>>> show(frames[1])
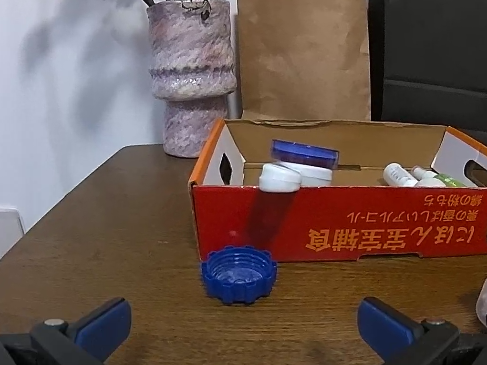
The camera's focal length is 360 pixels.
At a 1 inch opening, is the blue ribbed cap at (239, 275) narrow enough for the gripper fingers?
nope
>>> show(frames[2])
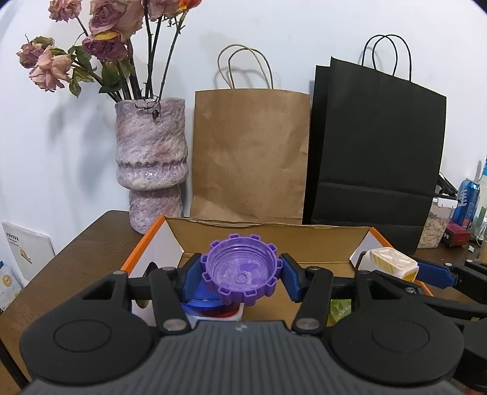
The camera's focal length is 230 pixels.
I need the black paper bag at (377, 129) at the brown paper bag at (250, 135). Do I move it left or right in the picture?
left
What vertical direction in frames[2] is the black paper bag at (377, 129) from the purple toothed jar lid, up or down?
up
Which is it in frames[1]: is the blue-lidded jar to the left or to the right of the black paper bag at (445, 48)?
left
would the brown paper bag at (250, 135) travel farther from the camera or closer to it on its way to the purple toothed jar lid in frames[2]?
closer
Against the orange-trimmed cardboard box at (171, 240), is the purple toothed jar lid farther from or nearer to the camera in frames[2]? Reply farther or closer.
closer
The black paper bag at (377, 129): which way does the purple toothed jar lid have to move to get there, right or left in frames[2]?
right
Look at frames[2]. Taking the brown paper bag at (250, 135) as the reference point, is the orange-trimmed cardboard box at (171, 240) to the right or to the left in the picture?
left
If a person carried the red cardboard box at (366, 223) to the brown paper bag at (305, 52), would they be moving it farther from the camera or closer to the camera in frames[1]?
farther
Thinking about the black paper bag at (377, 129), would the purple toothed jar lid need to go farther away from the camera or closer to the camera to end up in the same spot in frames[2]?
farther
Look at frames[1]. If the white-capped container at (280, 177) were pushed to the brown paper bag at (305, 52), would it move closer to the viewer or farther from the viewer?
farther
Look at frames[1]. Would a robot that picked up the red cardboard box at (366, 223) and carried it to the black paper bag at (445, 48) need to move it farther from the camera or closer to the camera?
farther
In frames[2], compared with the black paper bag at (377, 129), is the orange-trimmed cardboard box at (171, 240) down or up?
down
